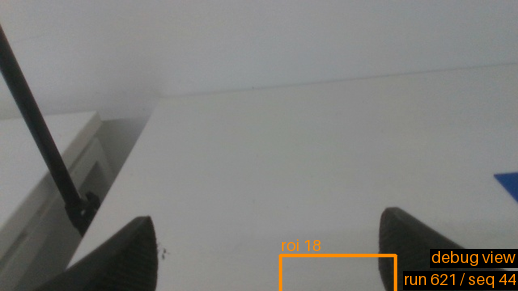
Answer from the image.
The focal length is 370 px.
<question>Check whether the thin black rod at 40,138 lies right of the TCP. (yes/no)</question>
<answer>no</answer>
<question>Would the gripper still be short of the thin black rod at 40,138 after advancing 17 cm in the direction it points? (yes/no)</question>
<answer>yes</answer>
